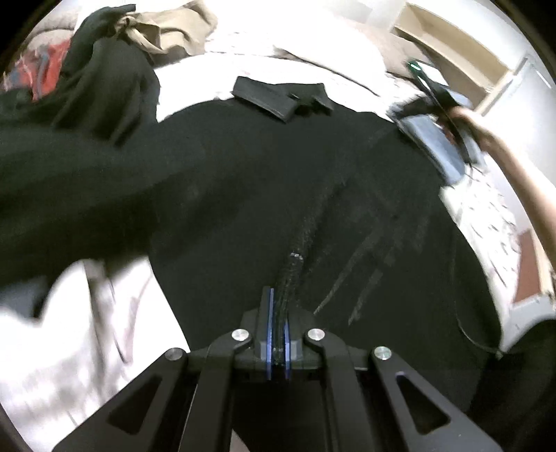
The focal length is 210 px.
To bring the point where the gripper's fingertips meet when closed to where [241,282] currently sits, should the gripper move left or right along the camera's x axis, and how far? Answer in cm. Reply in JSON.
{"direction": "left", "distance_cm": 2.8}

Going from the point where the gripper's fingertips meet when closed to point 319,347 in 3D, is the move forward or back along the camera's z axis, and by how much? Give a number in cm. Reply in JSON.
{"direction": "back", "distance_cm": 6.0}

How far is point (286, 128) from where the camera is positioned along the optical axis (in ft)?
0.887

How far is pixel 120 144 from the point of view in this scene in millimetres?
178

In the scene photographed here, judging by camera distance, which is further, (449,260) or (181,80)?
(181,80)

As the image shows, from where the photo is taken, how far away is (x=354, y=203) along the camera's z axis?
0.239m

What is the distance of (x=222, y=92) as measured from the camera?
309mm

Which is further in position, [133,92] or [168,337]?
[133,92]

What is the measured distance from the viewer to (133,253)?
15.3cm

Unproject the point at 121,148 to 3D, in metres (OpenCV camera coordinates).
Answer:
(-0.170, -0.096, 0.174)

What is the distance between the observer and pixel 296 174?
0.774 ft

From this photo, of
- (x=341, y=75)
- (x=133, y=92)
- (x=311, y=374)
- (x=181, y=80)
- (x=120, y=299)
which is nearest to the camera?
(x=311, y=374)

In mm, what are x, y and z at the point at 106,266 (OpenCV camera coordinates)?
(-147, 26, 141)

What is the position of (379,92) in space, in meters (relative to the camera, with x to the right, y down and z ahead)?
(0.339, -0.469, 0.518)

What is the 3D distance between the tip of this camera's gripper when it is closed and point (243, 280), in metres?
0.050

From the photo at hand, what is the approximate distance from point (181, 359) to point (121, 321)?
0.406 ft

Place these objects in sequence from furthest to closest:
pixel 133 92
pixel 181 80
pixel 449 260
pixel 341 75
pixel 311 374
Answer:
pixel 341 75 > pixel 181 80 > pixel 449 260 > pixel 133 92 > pixel 311 374

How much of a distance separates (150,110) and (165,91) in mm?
76

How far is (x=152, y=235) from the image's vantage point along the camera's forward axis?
0.536 feet

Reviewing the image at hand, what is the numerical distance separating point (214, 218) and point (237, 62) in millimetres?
464

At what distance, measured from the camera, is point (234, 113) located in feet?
0.850

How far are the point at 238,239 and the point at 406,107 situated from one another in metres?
0.368

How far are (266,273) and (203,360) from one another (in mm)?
117

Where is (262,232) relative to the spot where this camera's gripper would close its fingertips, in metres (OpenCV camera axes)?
(-0.012, -0.039, 0.066)

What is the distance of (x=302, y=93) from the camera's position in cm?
29.8

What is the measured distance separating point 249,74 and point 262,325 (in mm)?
483

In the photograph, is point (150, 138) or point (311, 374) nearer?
point (311, 374)
